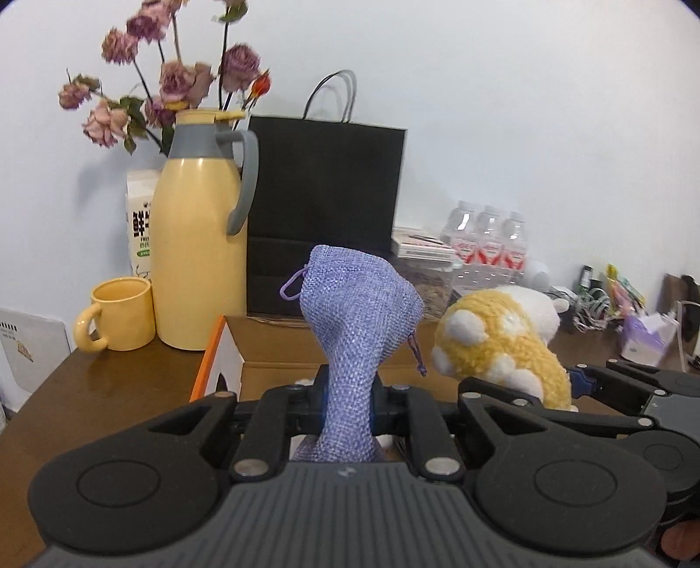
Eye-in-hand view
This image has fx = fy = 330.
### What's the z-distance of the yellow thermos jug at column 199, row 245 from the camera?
36 cm

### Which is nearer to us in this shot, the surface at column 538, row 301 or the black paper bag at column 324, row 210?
the surface at column 538, row 301

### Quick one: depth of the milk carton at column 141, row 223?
42 cm

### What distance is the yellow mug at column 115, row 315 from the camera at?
35 cm

